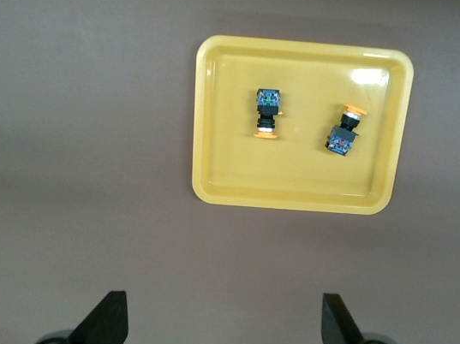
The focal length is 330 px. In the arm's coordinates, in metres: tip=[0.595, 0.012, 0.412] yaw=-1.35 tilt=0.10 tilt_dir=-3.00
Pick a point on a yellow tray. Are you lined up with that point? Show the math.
Yellow tray: pixel (286, 172)
Where the gripper would land: (242, 162)
Error right in the image ≈ 0.075 m
Error up in the image ≈ -0.018 m
Image right, in the arm's axes = (cos(yaw), sin(yaw)) = (cos(-1.35), sin(-1.35)) = (0.219, -0.976)
Image up, in the arm's axes = (-sin(yaw), cos(yaw)) = (0.976, 0.219)
Move = error right × image right + error up × image up = 0.075 × (0.219, -0.976) + (-0.018) × (0.976, 0.219) = (-0.001, -0.077) m
New position = tip + move = (0.595, 0.012) + (-0.001, -0.077) = (0.594, -0.065) m
Distance to move = √((-0.001)² + (-0.077)²) = 0.077 m
Lined up (within 0.02 m)? 0.077 ≥ 0.02, so no
